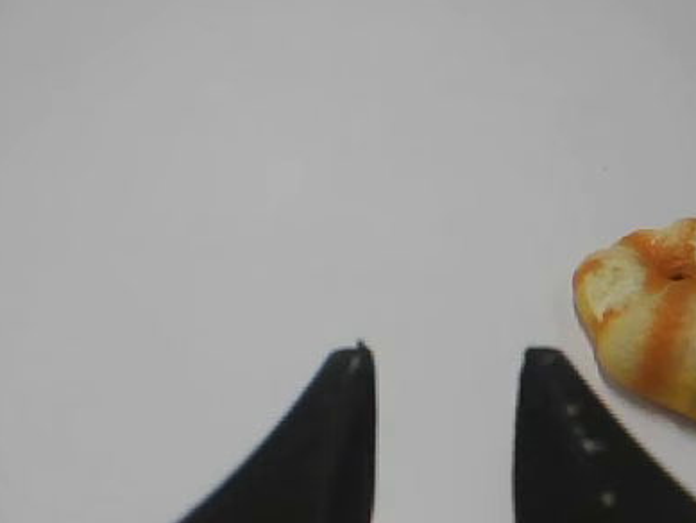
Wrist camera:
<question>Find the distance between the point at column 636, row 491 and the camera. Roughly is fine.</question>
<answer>8 centimetres</answer>
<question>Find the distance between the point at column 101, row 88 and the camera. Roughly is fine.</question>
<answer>50 centimetres</answer>
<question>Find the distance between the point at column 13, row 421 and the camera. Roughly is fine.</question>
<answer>38 centimetres</answer>
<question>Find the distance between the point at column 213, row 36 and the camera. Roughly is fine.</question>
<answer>52 centimetres</answer>
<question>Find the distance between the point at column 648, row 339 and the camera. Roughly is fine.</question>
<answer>32 centimetres</answer>
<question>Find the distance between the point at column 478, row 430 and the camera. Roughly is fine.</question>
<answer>35 centimetres</answer>
